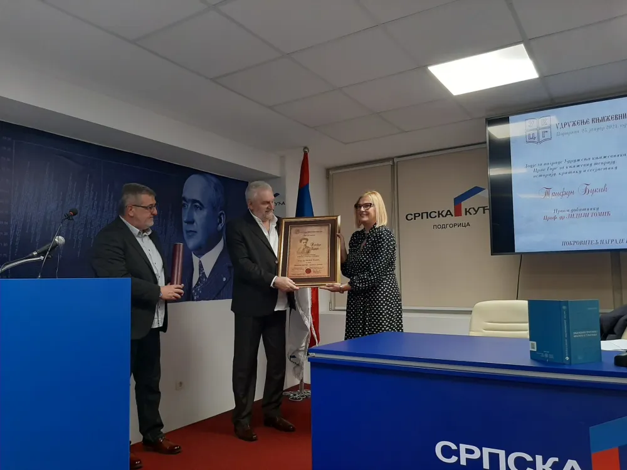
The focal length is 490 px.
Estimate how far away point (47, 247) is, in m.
2.155
